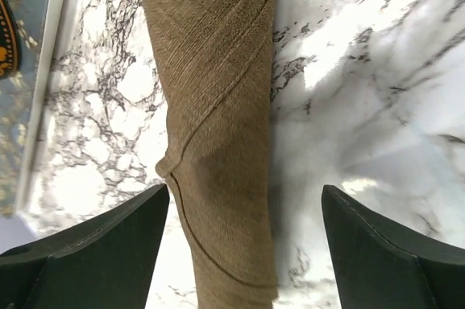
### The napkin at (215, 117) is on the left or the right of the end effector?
left

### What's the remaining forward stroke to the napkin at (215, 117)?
around 1.8 cm

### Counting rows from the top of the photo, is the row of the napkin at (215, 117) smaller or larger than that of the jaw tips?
smaller

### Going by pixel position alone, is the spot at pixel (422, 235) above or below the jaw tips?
below

